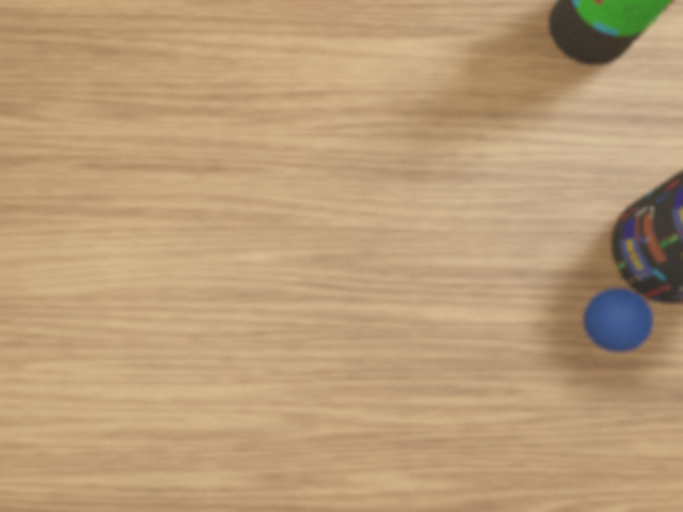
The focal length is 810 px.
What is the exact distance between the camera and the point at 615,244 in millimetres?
538

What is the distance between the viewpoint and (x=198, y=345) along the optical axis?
494 millimetres

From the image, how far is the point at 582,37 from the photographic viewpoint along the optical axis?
55.8 cm

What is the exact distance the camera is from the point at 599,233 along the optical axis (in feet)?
1.805

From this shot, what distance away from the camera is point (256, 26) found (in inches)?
21.90
